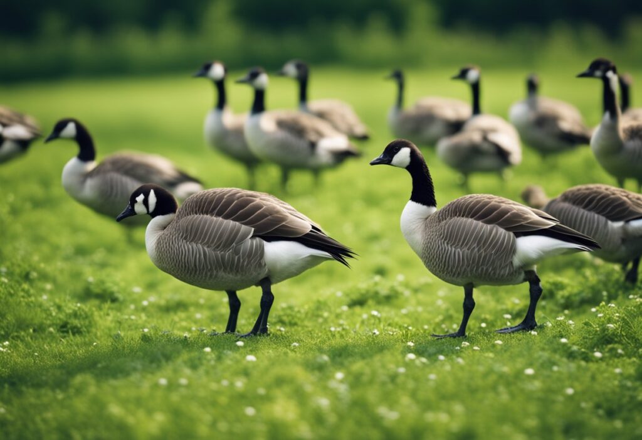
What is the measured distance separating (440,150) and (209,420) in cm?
1097

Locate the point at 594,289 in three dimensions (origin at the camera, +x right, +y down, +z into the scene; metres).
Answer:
(4.32, 1.09, 11.25)

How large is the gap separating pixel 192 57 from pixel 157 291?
87.2 feet

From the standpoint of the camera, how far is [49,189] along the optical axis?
1881 cm

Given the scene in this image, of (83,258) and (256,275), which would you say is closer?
(256,275)

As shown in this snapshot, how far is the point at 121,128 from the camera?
1030 inches

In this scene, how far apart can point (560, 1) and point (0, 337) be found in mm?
36861

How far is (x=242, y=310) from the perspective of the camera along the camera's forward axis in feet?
39.7

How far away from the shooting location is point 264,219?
31.0 ft

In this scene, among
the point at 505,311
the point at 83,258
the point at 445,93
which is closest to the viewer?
the point at 505,311

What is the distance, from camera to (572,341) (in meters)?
8.49

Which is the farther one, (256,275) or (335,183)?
(335,183)

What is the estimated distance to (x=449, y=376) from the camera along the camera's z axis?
7375 millimetres

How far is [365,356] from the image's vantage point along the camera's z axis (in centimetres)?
807

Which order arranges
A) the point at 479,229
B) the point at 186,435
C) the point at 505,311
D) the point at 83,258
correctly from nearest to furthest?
the point at 186,435, the point at 479,229, the point at 505,311, the point at 83,258

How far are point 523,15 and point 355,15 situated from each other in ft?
30.2

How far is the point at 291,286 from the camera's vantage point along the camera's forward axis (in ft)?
44.0

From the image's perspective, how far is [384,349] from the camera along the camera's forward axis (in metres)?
8.39

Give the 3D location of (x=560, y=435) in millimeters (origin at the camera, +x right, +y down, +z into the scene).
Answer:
(2164, 1946, 6430)

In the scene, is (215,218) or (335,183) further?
(335,183)

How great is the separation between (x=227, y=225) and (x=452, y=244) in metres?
2.97

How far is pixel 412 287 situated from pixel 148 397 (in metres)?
6.74

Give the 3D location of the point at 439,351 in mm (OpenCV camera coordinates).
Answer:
(1388, 1531, 8328)
